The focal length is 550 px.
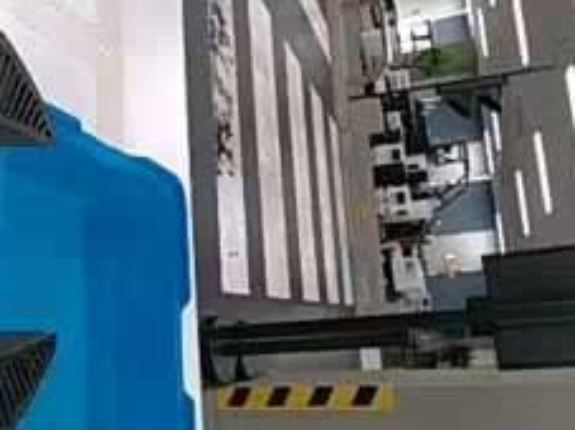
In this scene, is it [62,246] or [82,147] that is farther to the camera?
[62,246]

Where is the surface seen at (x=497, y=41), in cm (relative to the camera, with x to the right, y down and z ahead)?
(259.8, -216.7, 721.2)

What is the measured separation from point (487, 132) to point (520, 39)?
1.223 meters

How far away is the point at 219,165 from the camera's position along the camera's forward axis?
293.1 centimetres

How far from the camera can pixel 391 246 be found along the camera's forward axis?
8.166 metres

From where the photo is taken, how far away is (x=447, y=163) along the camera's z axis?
7.893m

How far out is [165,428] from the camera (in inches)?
18.32

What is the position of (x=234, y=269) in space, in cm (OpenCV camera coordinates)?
(-29.5, 29.5, 295.1)

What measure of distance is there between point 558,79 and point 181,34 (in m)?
6.997

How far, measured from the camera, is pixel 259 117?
146.54 inches

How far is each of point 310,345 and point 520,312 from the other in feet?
3.678

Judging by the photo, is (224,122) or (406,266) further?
(406,266)

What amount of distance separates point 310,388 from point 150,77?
6.594 ft

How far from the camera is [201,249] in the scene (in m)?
2.582

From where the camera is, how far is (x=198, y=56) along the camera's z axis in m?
2.816

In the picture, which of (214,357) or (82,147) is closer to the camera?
(82,147)

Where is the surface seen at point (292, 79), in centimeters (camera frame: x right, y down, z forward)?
(2.6, -115.9, 478.3)

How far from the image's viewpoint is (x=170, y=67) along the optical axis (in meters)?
0.702

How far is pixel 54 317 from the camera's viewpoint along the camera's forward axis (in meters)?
0.424

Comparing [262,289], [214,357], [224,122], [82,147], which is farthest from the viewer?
[262,289]

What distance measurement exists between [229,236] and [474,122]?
564.5 centimetres

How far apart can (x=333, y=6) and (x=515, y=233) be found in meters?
3.854

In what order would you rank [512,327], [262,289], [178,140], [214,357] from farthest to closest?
[262,289] → [214,357] → [512,327] → [178,140]
